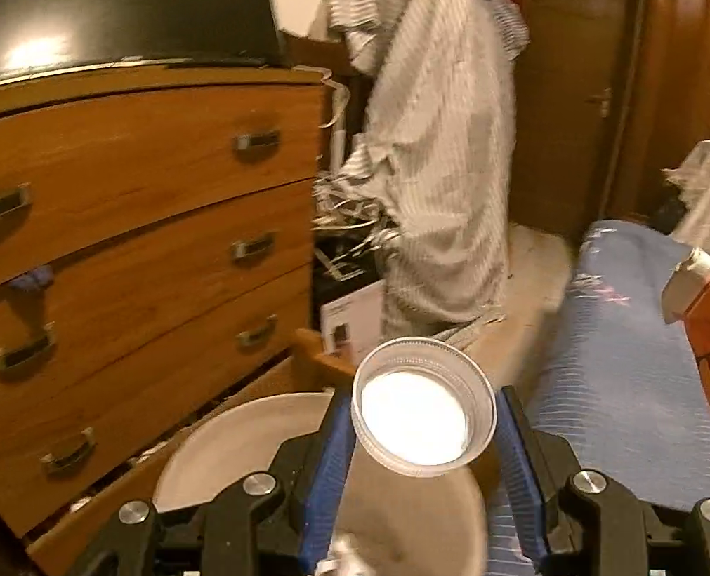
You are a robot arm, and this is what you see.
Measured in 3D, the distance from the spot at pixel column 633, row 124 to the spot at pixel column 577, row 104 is 586 mm.
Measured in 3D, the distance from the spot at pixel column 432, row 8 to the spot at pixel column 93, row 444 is 1350 mm.
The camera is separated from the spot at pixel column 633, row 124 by 1589 mm.
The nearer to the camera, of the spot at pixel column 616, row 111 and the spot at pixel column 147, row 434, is the spot at pixel column 147, row 434.
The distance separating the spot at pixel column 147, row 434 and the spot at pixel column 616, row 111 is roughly 2571 mm.
